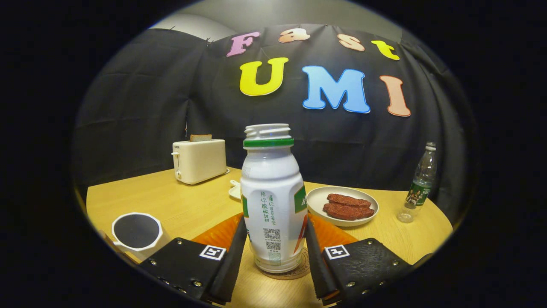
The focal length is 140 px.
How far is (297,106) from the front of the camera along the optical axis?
0.625m

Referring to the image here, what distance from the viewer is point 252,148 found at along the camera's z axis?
0.089 meters

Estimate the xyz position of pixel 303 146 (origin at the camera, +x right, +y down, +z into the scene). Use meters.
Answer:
(0.126, -0.071, 0.650)

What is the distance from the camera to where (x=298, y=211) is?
0.311 ft

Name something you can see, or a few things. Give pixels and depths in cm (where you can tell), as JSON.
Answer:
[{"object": "white juice bottle", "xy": [273, 201], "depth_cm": 8.7}, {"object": "white cup", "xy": [136, 233]}, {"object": "white plate", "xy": [316, 199], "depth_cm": 35.4}, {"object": "small white dish", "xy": [235, 190], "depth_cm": 41.0}, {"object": "round coaster", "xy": [299, 270]}, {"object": "white toaster", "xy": [198, 160], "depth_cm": 45.9}]

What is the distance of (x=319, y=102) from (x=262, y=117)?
30.5 centimetres

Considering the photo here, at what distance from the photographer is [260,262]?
108mm

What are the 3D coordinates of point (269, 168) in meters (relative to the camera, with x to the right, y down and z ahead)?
(-0.004, 0.007, 0.087)

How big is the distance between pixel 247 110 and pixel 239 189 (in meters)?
0.515

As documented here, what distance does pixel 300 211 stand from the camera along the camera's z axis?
97 millimetres

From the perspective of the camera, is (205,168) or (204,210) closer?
(204,210)

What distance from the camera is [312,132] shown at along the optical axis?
0.623 metres

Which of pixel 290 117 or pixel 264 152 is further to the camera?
pixel 290 117

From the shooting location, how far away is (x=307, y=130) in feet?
2.070

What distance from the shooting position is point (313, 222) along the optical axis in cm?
11.1

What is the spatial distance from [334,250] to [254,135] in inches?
3.88

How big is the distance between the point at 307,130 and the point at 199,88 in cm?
87.4
